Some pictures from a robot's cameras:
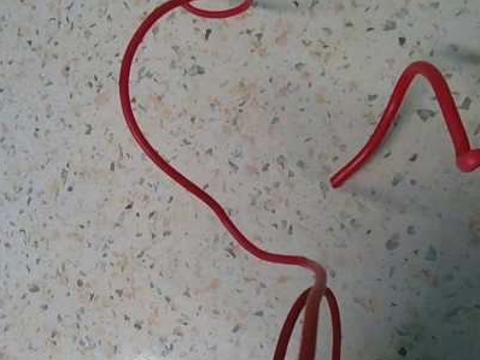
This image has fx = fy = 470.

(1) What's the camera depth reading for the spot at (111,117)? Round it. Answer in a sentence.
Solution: It's 16 cm away.
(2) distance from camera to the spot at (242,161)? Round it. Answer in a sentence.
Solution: Its depth is about 14 cm.
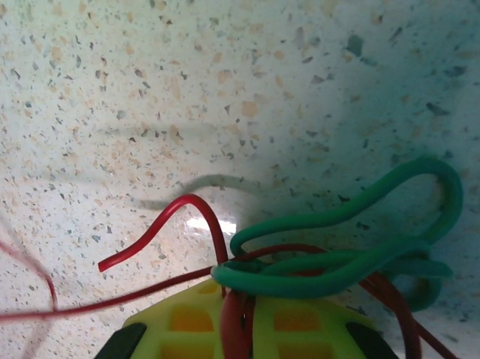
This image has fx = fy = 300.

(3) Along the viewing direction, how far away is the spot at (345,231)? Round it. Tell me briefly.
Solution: Estimated at 7 cm.
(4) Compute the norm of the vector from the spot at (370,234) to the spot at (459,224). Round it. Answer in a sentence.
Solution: It comes to 2 cm.
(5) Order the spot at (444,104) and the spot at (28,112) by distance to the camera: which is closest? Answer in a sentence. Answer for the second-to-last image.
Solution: I'd say the spot at (444,104).
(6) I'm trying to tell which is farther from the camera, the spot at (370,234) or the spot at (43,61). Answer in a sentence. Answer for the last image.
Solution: The spot at (43,61) lies farther out.
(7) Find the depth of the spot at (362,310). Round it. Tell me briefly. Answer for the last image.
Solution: About 8 cm.
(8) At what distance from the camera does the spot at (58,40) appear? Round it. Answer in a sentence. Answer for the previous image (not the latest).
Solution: It's roughly 18 cm from the lens.
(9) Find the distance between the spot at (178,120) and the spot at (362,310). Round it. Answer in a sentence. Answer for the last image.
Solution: That's roughly 7 cm.
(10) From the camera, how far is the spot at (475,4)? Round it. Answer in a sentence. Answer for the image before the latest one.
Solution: Its depth is about 12 cm.
